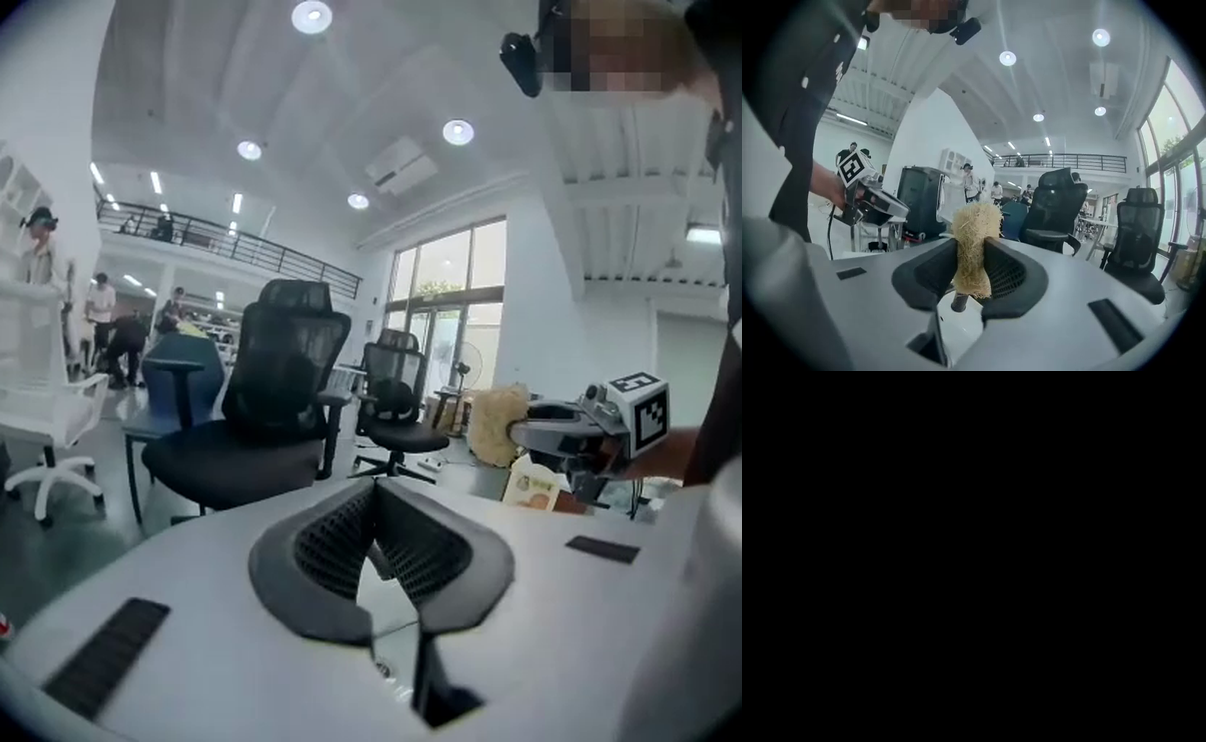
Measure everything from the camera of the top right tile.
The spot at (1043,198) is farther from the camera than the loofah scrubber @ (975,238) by 0.75 m.
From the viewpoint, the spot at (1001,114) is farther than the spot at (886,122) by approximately 3.29 m.
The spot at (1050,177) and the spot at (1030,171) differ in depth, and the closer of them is the spot at (1050,177).
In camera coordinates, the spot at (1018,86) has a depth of 3.95 m.
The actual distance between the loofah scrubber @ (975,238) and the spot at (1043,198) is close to 0.97 m.
